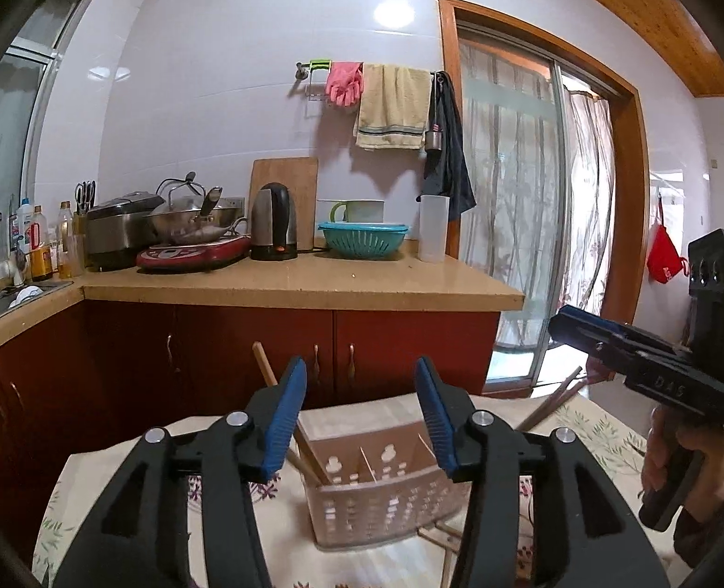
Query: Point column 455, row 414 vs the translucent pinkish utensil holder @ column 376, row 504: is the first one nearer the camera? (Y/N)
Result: Y
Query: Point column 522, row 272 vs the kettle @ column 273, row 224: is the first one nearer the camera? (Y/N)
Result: N
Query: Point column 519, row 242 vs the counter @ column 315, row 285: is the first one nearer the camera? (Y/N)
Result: N
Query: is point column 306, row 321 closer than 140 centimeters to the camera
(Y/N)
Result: Y
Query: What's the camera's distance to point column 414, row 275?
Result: 67.6 centimeters
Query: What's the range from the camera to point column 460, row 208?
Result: 99.9 centimeters
